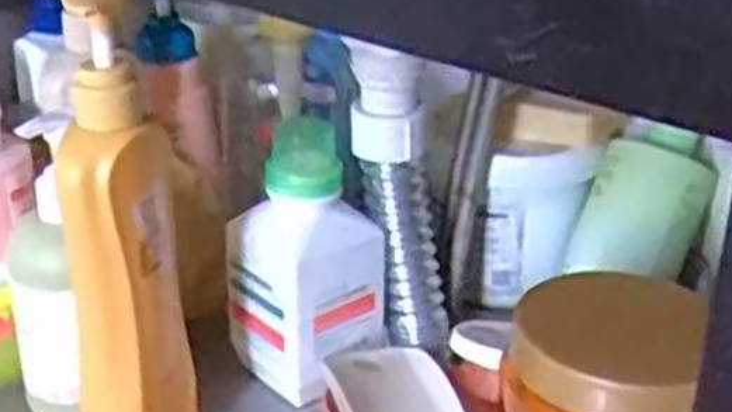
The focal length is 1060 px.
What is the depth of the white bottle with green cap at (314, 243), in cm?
63.0
